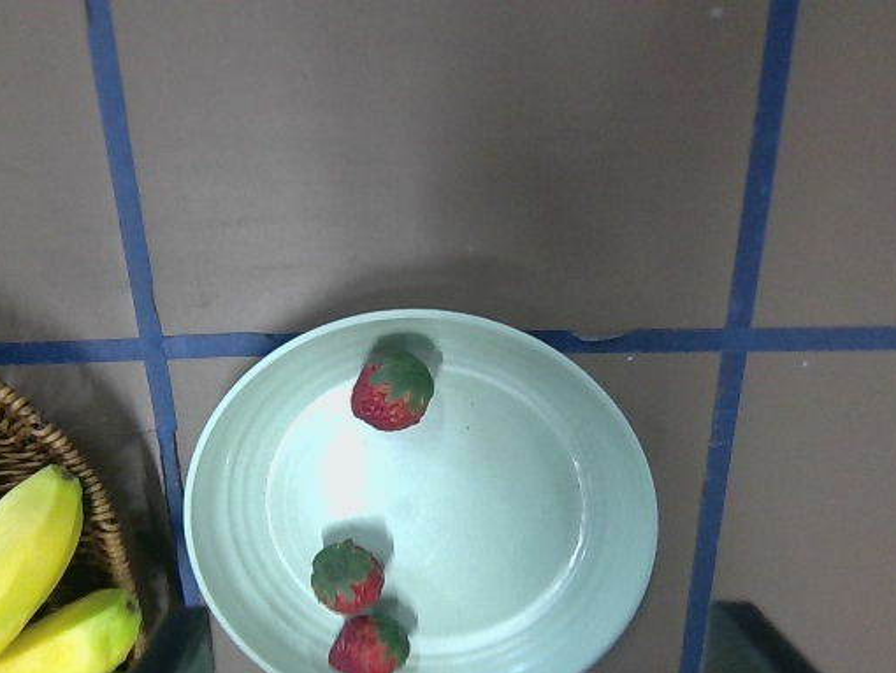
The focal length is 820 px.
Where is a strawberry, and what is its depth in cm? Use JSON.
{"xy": [394, 387], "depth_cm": 30.9}
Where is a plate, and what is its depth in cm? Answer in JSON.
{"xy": [508, 510], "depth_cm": 35.5}
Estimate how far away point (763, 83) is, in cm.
28.7
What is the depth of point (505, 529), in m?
0.359
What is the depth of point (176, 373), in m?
0.347
